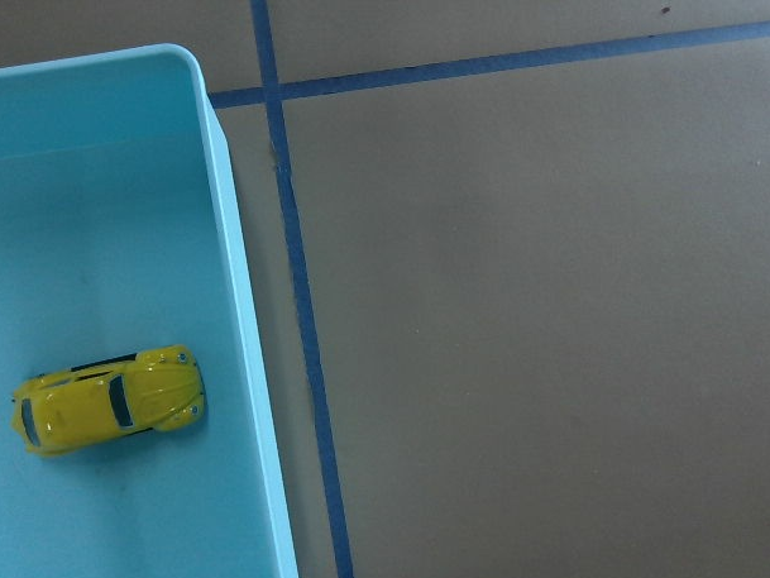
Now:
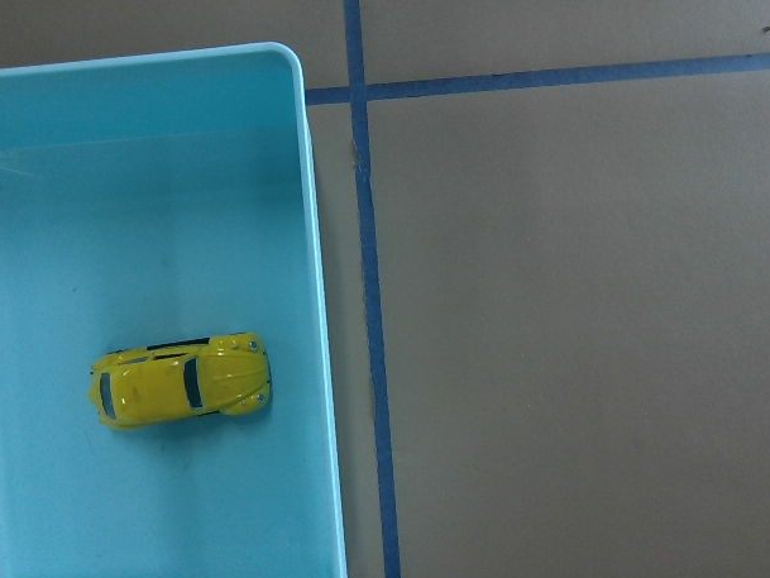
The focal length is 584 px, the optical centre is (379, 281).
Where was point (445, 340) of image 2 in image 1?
[380, 336]
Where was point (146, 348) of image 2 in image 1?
[69, 370]
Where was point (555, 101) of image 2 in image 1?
[469, 91]
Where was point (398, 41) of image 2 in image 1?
[309, 38]
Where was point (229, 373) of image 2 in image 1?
[159, 388]
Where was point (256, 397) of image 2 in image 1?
[189, 410]
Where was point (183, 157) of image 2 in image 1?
[95, 169]
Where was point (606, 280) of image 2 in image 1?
[532, 263]
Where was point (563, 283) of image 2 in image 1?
[491, 270]
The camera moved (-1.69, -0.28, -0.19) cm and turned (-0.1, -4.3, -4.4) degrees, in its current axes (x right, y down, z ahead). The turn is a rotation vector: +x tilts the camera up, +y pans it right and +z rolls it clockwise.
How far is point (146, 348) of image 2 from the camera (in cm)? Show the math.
Match in image 1: (69, 370)
Lens distortion: small
Corrected for the turn = (69, 370) rotated by (0.1, 4.3, 4.4) degrees = (118, 344)
Shift in x = 118 - 146 = -28 px
Pixels from centre = 118 - 379 = -261 px
Depth = (focal length * move right - pixels from centre * move ahead) / shift = (584 * (-1.69) - (-261) * (-0.19)) / (-28) = (-986.96 - 49.59) / (-28) = -1036.55 / (-28) = 37.0 cm
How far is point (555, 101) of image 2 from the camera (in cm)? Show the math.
Match in image 1: (469, 91)
Lens distortion: small
Corrected for the turn = (469, 91) rotated by (0.1, 4.3, 4.4) degrees = (529, 96)
Shift in x = 529 - 555 = -26 px
Pixels from centre = 529 - 379 = 150 px
Depth = (focal length * move right - pixels from centre * move ahead) / shift = (584 * (-1.69) - 150 * (-0.19)) / (-26) = (-986.96 - (-28.5)) / (-26) = -958.46 / (-26) = 36.9 cm
